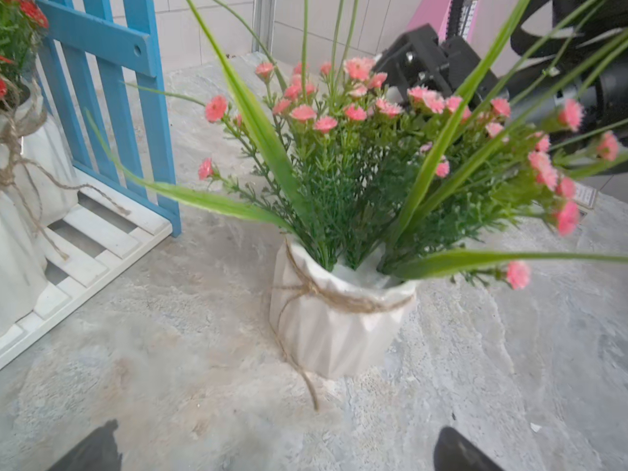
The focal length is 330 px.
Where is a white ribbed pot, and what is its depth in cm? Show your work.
Pixel: (337, 341)
Opposite edges: (271, 304), (402, 321)
Size in the image = √((402 - 271)² + (321 - 304)²) = 132 px
Physical size ≈ 7.9 cm
Distance from the camera = focal length × physical size / size in the image = 330 × 7.9 / 132 = 19.8 cm
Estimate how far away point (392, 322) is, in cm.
18.0
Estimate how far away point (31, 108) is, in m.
0.211
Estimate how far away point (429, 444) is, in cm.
19.2
